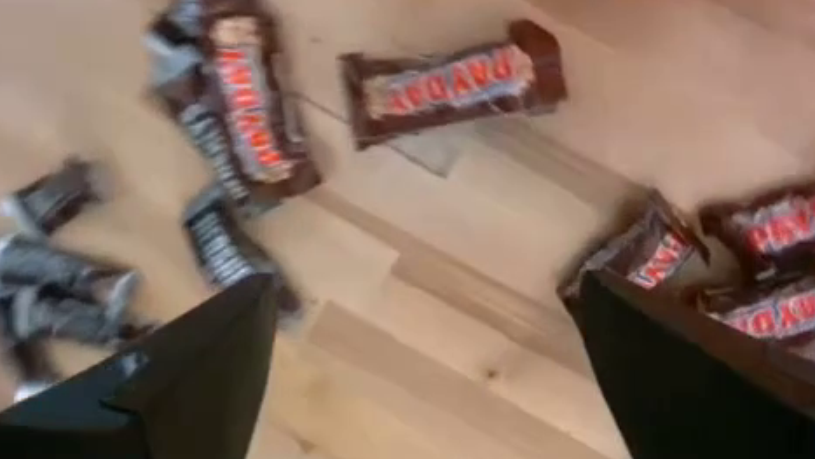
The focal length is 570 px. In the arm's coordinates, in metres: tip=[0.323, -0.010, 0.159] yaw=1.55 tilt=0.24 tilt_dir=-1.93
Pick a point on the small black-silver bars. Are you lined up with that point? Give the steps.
Small black-silver bars: pixel (25, 271)
Going straight down, the gripper lands at: (492, 149)
Offset right in the image ≈ -0.251 m
Offset up in the image ≈ -0.075 m
Image right, in the arm's axes = (cos(yaw), sin(yaw)) = (cos(1.55), sin(1.55)) = (0.021, 1.000)
Image up, in the arm's axes = (-sin(yaw), cos(yaw)) = (-1.000, 0.021)
Move = offset right × image right + offset up × image up = -0.251 × (0.021, 1.000) + (-0.075) × (-1.000, 0.021) = (0.070, -0.253) m
New position = tip + move = (0.323, -0.010) + (0.070, -0.253) = (0.393, -0.263) m
Distance to move = √(0.070² + (-0.253)²) = 0.263 m
Lined up (within 0.02 m)? 0.263 ≥ 0.02, so no
